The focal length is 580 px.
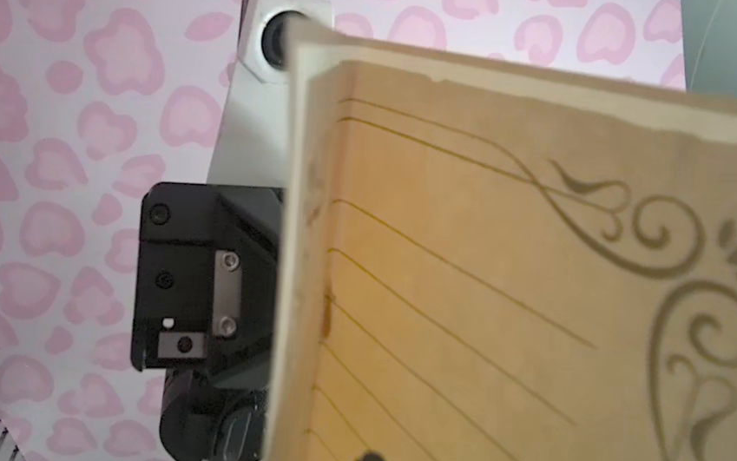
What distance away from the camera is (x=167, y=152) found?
24.53 inches

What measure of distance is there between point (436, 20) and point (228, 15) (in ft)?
0.738

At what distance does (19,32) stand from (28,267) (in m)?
0.255

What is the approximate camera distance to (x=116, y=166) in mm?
616

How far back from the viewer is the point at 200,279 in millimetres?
218

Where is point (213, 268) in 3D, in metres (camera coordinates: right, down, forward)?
(-0.060, 0.013, 0.217)

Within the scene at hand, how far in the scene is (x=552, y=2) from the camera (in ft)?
2.135

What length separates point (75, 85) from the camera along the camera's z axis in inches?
22.39

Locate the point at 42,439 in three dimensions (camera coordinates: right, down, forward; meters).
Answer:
(-0.421, 0.249, 0.738)

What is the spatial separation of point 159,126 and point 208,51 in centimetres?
9.6

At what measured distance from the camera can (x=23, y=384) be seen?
2.297 ft

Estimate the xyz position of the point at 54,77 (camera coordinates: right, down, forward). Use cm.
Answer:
(-33.0, -14.9, 56.0)

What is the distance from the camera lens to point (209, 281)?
0.219m

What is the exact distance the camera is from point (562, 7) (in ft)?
2.153

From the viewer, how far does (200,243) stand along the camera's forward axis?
0.216m

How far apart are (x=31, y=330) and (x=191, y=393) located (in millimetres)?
567
